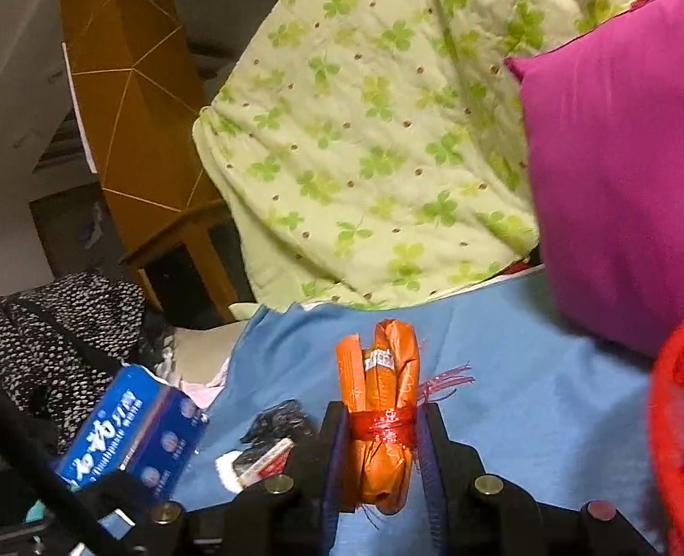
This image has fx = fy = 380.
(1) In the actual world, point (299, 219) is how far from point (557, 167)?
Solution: 79.9 centimetres
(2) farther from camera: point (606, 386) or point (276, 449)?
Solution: point (276, 449)
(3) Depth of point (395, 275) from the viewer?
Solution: 94.0 centimetres
